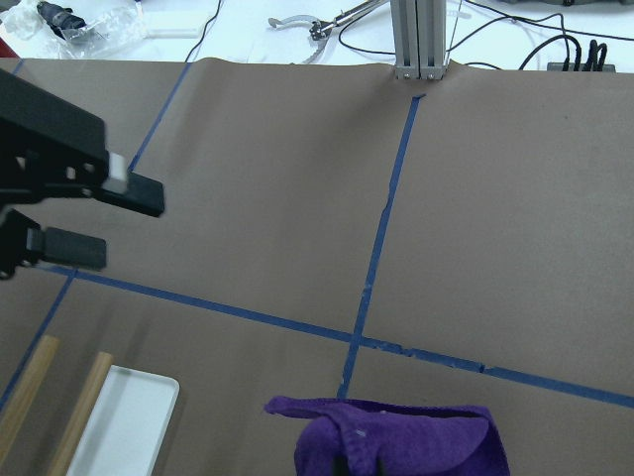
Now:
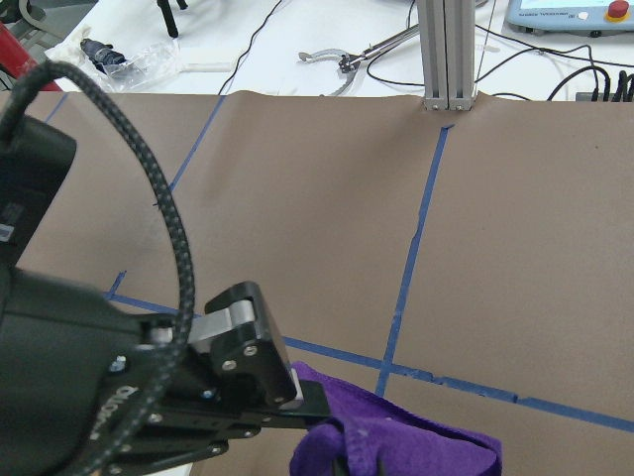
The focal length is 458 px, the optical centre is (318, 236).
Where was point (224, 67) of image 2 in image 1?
[191, 34]
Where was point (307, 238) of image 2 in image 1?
[277, 211]
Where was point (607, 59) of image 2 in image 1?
[579, 29]
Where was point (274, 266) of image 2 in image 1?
[243, 240]
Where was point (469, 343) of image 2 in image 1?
[437, 315]
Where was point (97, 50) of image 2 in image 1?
[55, 13]
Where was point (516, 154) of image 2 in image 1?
[487, 124]
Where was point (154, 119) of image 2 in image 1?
[115, 88]
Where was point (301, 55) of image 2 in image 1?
[271, 21]
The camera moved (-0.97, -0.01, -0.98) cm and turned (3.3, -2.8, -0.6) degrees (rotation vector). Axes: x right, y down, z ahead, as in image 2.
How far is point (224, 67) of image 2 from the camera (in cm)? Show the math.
Same point in image 1: (191, 34)
Lens distortion: small
Corrected for the turn = (191, 34) rotated by (-3.3, 2.8, 0.6) degrees = (219, 66)
Shift in x = 219 - 224 = -5 px, too small to triangulate
Depth ≈ 105.2 cm
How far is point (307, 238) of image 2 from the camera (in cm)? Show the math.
Same point in image 1: (277, 211)
Lens distortion: small
Corrected for the turn = (277, 211) rotated by (-3.3, 2.8, 0.6) degrees = (300, 237)
Shift in x = 300 - 307 = -7 px, too small to triangulate
Depth ≈ 60.7 cm
